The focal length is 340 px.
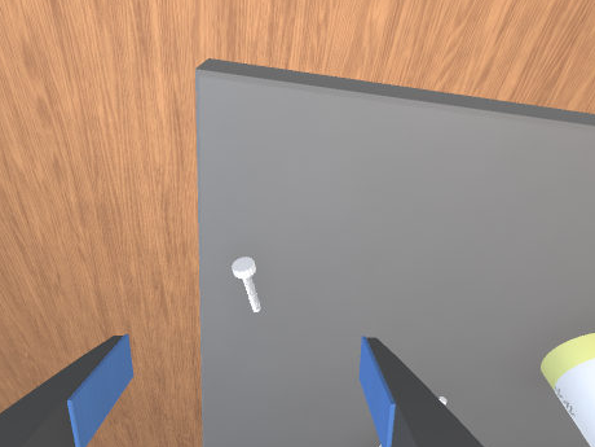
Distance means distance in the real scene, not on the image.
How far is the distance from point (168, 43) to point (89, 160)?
34.5 cm

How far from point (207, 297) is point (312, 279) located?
0.205 ft

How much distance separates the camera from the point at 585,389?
0.199 metres

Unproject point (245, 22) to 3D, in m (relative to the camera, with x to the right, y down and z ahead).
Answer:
(-0.102, -0.382, 0.669)

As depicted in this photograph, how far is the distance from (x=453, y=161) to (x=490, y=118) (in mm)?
20

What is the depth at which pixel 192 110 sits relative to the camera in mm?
754

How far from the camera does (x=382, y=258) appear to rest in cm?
18.0

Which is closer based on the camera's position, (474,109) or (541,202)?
(474,109)

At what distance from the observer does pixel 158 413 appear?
147.4 centimetres

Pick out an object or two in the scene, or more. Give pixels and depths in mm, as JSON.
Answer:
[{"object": "bolt", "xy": [245, 271], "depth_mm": 169}]

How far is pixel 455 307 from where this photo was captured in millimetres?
201

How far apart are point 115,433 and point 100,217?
131.3cm

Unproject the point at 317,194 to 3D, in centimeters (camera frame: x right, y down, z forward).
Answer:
(0.9, -1.3, 15.9)

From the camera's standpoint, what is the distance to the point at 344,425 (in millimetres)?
278

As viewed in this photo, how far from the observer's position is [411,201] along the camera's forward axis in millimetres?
162

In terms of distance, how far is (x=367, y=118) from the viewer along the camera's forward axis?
14.1cm

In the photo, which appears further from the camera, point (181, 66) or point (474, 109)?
point (181, 66)
